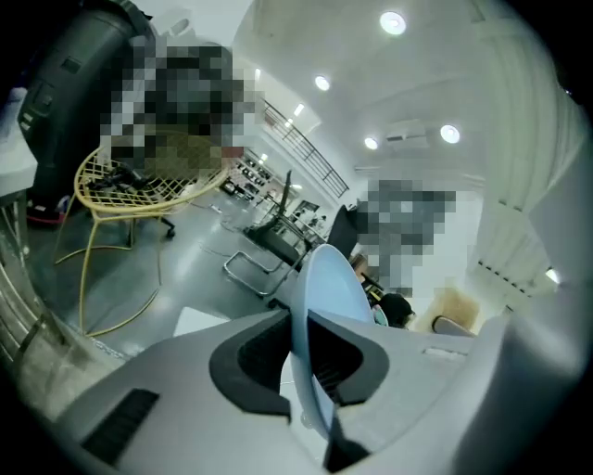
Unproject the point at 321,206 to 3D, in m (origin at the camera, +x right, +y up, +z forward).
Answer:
(1.252, 1.515, 6.320)

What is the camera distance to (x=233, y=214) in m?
2.50

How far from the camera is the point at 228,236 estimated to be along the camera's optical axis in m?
1.67

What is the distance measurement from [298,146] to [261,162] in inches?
63.32

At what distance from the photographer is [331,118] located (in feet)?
13.92

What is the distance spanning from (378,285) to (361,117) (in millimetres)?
5368

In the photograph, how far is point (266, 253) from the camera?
210.6cm

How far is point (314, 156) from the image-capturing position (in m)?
5.04

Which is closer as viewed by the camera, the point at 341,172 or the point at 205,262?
the point at 205,262

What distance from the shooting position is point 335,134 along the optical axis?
15.770 feet

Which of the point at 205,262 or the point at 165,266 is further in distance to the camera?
the point at 205,262

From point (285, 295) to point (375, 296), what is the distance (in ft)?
8.09

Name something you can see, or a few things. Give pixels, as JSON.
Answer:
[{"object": "plate", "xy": [325, 307]}]

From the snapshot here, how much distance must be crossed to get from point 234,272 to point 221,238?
0.53 meters

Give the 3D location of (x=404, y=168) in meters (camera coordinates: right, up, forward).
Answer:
(3.701, 2.395, 3.737)

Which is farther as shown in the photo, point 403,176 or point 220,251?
point 403,176

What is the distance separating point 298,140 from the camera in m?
4.74

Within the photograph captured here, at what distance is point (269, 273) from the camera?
160.3 centimetres
